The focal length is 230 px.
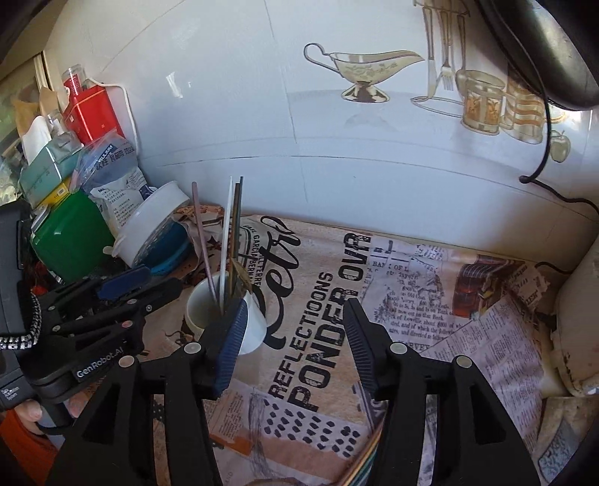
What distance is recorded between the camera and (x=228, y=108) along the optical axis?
0.289 meters

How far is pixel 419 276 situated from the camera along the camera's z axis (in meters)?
0.337

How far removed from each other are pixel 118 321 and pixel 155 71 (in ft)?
1.312

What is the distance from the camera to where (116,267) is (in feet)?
1.252

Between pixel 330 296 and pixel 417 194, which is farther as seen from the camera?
pixel 330 296

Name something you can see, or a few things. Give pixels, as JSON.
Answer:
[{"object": "green box", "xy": [69, 231]}]

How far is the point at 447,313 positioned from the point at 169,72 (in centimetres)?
58.3

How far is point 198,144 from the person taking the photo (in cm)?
36.1

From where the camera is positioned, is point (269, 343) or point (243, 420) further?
point (269, 343)

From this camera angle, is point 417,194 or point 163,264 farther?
point 163,264

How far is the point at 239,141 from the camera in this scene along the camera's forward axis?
0.330 m

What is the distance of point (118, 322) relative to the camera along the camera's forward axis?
0.105 meters

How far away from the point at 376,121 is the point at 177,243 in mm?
397

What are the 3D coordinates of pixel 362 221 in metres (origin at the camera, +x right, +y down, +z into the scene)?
(0.112, -0.041, 0.358)

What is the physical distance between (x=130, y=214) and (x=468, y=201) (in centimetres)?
55.3

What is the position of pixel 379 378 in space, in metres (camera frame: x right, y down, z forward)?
(0.029, 0.045, 0.066)

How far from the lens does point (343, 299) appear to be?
34.1cm

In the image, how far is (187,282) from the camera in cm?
41.8
